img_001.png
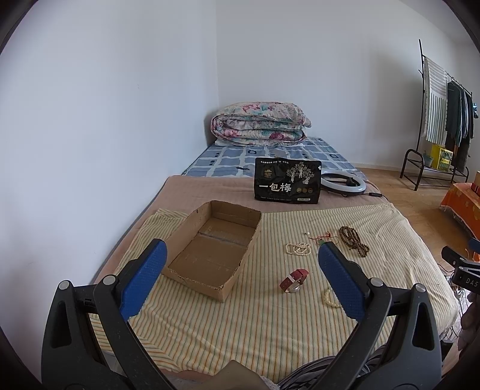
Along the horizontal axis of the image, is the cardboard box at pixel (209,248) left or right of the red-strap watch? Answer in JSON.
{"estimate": "left"}
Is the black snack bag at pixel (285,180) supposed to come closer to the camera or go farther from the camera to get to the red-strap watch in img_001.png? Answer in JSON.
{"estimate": "closer"}
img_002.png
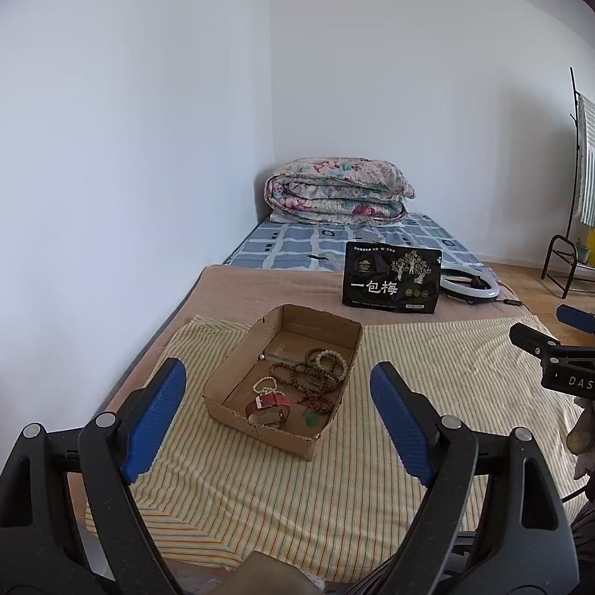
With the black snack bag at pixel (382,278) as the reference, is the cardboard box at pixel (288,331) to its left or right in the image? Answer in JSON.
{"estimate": "left"}
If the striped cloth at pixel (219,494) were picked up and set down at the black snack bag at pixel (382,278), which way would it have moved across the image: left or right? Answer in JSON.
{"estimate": "right"}
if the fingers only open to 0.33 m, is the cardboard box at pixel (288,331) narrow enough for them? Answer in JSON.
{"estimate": true}
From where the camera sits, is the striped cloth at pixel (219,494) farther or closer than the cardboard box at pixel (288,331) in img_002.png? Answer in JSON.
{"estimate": "closer"}
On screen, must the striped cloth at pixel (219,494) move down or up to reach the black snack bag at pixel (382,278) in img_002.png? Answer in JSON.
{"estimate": "up"}
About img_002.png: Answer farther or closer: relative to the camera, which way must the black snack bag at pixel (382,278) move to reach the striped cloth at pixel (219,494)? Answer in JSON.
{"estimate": "closer"}
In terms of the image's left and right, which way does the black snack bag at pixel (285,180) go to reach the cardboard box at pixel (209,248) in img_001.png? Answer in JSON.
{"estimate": "left"}
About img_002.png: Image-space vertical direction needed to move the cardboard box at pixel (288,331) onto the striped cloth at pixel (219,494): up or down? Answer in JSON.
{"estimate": "down"}
